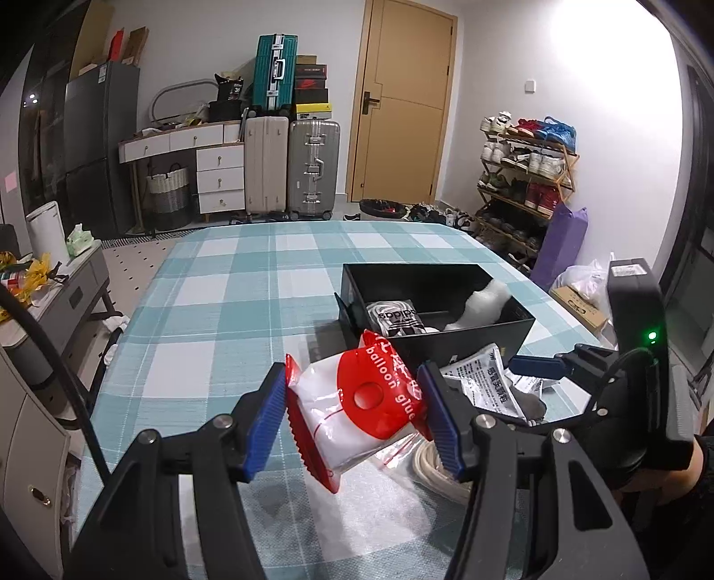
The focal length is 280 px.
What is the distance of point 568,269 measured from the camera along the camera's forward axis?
3.849 feet

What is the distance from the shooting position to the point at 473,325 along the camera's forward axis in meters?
0.266

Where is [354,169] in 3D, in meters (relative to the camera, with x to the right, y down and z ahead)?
(-0.011, -1.142, 2.282)

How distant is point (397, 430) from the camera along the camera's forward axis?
95 mm

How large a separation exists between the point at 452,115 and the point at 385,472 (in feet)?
9.421

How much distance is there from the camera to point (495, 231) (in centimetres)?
167.6

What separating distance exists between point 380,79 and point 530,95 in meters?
1.264

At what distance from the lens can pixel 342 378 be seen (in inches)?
4.32

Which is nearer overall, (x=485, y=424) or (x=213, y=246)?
(x=485, y=424)

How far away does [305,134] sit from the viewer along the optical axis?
5.165 ft

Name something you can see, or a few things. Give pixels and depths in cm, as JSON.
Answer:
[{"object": "red-and-white packet", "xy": [357, 411], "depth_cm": 10.0}, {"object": "black box", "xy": [513, 333], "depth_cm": 23.5}]

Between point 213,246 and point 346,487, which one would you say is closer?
point 346,487

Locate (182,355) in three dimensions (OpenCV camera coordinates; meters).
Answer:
(-0.180, 0.062, 0.241)

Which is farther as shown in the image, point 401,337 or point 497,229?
point 497,229

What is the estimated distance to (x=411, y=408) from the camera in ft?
0.321

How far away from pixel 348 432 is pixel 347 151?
8.070 feet

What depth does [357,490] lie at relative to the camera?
160mm

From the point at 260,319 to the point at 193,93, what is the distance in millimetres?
2258
